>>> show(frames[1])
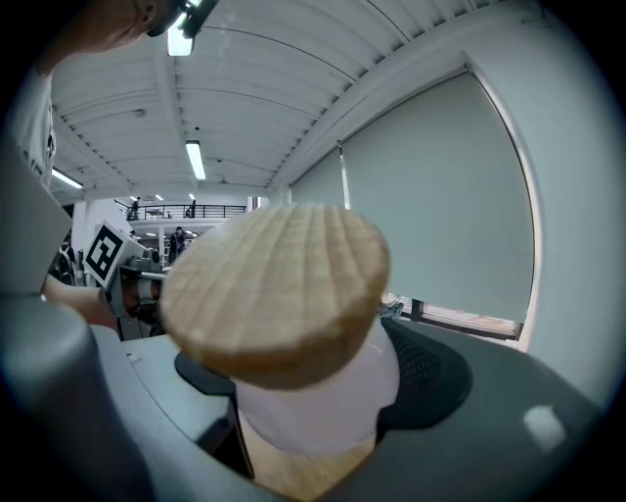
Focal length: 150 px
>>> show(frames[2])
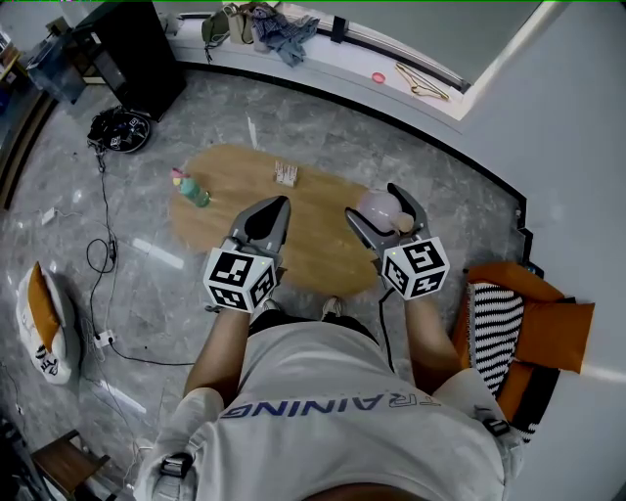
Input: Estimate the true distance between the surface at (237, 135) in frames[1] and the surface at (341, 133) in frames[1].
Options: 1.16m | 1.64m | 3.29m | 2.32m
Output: 1.64m
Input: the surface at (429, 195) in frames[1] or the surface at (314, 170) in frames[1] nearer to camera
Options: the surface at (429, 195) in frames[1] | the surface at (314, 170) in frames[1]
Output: the surface at (429, 195) in frames[1]
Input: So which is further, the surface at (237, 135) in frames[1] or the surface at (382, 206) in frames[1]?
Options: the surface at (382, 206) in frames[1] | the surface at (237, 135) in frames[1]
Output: the surface at (237, 135) in frames[1]
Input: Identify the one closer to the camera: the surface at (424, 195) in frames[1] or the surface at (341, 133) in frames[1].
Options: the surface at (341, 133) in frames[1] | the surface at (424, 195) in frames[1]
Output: the surface at (424, 195) in frames[1]
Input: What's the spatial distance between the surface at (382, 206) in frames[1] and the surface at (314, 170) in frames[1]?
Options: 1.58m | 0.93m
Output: 1.58m
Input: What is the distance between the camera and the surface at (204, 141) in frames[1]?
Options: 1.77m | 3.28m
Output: 1.77m
